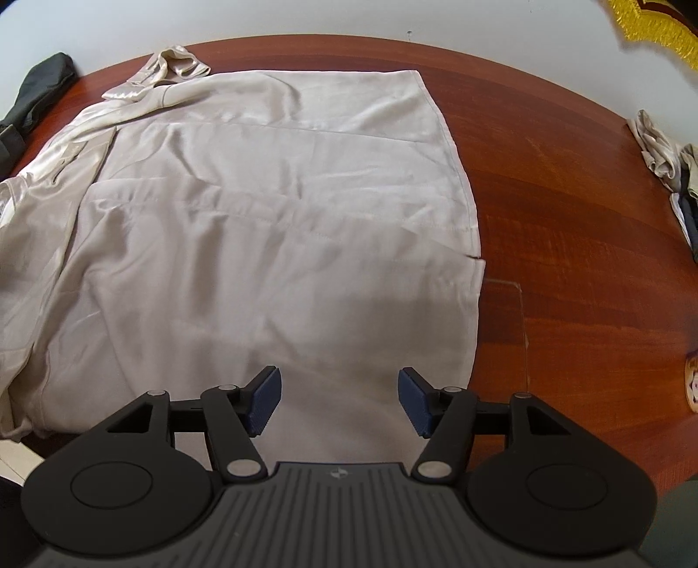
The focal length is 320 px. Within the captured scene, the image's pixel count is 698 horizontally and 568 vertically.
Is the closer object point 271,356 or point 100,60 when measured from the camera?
point 271,356

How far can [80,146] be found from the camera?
0.35 metres

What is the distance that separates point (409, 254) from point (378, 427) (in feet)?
0.45

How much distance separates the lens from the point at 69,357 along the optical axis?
0.729 feet

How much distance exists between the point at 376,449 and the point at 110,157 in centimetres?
45.5

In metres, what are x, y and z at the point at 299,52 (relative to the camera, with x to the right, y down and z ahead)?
(-0.062, -0.403, 0.447)

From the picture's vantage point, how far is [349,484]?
5.3cm

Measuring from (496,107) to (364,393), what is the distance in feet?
1.42

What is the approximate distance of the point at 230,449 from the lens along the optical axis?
0.06 m

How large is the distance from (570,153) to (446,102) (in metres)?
0.20

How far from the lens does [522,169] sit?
12.75 inches

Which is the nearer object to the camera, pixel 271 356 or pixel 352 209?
pixel 271 356

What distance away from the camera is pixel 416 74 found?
1.301 feet

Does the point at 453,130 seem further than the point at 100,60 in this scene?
No

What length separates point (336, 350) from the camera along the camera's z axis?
9.08 inches

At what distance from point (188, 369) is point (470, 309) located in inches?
8.53

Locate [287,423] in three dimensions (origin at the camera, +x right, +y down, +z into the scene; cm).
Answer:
(-3.2, 8.7, 20.7)

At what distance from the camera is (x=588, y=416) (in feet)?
0.68

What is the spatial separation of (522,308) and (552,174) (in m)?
0.20

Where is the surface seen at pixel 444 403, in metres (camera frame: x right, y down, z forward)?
(0.032, 0.033, 0.091)

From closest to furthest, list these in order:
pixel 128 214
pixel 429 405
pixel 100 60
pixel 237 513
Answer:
pixel 237 513 → pixel 429 405 → pixel 128 214 → pixel 100 60

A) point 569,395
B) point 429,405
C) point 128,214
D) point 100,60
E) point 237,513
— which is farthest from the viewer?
point 100,60

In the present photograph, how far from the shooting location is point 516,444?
0.198ft
